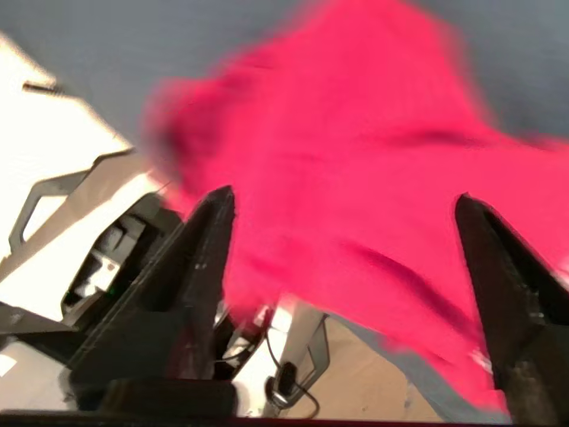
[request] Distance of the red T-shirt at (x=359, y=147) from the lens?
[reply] 21.0 cm
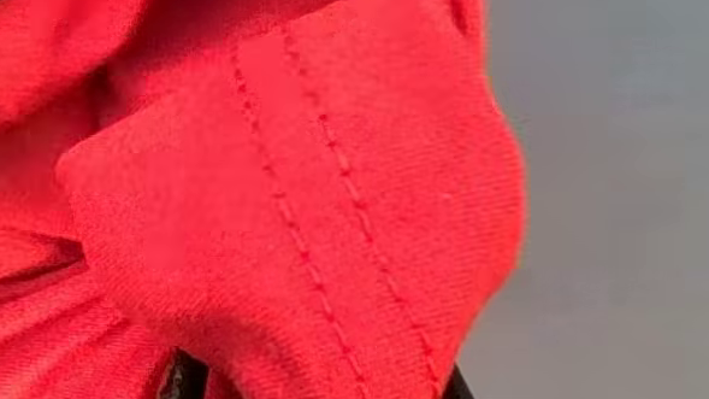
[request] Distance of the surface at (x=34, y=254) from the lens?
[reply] 14.1 cm
